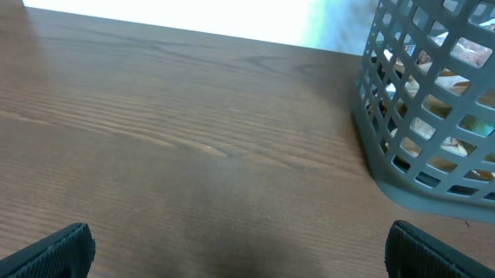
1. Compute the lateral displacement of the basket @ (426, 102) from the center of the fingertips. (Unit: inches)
6.5 inches to the right
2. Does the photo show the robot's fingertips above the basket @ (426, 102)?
no
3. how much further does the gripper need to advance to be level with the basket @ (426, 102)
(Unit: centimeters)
approx. 14.8 centimeters
